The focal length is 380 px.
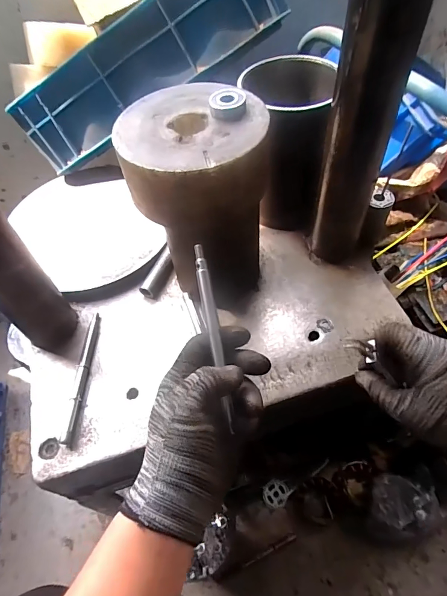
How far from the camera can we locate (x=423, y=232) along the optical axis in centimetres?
66.2

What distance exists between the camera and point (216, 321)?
331 mm

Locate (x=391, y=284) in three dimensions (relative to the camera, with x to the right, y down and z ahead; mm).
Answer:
(257, -21, 579)

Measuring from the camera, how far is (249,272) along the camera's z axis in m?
0.476

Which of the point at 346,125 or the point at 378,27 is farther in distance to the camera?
the point at 346,125

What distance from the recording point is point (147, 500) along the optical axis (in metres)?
0.266

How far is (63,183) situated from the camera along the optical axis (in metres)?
0.648

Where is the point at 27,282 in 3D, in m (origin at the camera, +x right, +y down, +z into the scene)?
(-0.211, -0.017, 0.409)

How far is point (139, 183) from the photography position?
13.66 inches

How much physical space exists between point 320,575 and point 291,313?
519mm

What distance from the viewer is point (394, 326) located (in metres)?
0.358

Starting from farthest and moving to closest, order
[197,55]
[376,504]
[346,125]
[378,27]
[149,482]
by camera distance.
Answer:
1. [376,504]
2. [197,55]
3. [346,125]
4. [378,27]
5. [149,482]

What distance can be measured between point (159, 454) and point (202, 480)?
0.121 feet

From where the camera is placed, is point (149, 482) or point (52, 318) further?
point (52, 318)

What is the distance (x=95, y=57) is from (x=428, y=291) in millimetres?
598

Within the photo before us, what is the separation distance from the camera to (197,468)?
27.2cm

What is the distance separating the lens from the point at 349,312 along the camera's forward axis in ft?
1.555

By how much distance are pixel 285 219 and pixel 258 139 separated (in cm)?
23.3

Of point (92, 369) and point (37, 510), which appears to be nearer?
point (92, 369)

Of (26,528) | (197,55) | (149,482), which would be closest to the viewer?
(149,482)

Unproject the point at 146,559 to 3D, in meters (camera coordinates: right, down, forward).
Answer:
(-0.052, 0.177, 0.258)

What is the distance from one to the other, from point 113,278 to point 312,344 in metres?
0.275

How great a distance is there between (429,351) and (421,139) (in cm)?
46.6
